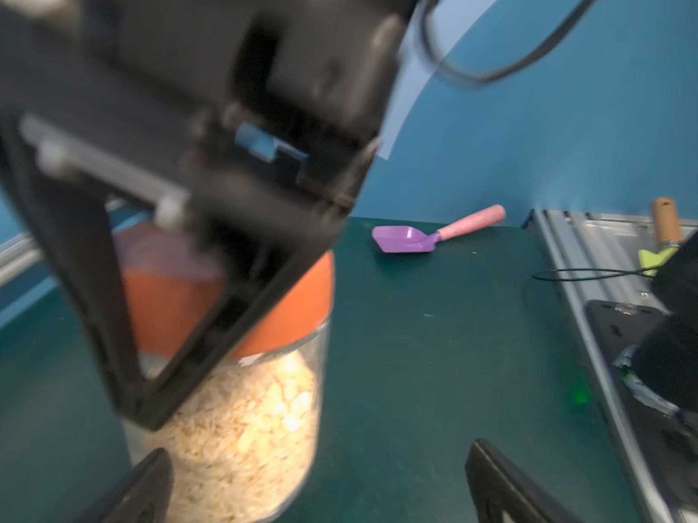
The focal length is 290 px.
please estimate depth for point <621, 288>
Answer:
Looks like 16 in.
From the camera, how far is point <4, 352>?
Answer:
Point <4, 352> sits about 12 in away.
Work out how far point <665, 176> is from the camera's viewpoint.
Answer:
Roughly 19 in.
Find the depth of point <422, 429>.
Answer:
Roughly 10 in.
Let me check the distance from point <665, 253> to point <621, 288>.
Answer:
That's roughly 4 in.
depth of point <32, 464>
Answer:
Approximately 9 in.
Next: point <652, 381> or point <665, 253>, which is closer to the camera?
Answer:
I'd say point <652, 381>.
